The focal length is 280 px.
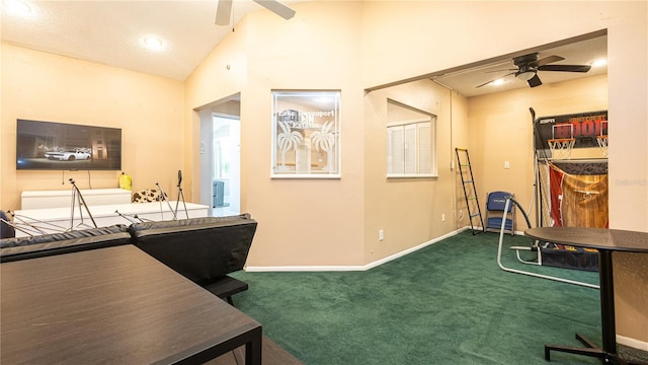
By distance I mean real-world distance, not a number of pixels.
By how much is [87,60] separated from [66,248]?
413 centimetres

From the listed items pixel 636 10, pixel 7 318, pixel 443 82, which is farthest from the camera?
pixel 443 82

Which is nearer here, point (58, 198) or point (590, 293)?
point (590, 293)

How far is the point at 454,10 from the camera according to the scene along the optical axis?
8.46ft

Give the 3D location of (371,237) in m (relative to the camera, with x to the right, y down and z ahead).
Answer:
(0.58, 0.68, 3.48)

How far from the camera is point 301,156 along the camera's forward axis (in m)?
3.46

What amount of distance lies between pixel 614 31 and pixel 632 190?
1.04m

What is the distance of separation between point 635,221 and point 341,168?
2.40 metres

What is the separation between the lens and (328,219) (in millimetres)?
3377

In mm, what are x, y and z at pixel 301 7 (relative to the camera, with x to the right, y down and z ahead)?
(-267, -2043, 3295)

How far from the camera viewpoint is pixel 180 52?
416cm

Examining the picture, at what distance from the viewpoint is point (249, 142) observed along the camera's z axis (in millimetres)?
3314

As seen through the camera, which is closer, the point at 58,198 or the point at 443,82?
the point at 58,198

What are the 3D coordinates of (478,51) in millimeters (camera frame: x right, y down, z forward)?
(1335, -1134, 2436)

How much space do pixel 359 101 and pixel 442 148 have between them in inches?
93.2

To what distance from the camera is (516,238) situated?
495cm

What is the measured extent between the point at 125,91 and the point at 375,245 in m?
4.53

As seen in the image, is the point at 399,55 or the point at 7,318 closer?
the point at 7,318

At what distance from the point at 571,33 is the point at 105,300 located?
119 inches

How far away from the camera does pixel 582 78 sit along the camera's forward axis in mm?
4598

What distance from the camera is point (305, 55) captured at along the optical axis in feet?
10.9

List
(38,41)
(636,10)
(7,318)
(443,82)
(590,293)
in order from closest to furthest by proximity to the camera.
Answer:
(7,318)
(636,10)
(590,293)
(38,41)
(443,82)

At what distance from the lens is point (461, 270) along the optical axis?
131 inches
